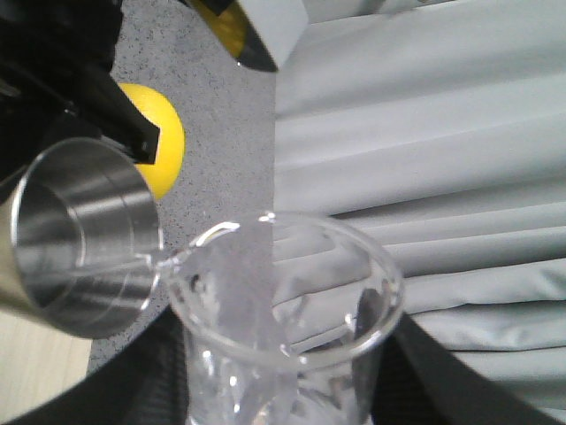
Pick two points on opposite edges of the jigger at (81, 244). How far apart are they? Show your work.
Physical size ≈ 4.9 cm
Edge pixels: (81, 138), (81, 337)
Apparent size = 337 - 138 = 199 px
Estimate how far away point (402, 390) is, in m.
0.085
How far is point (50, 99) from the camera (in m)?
0.134
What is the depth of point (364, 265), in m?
0.109
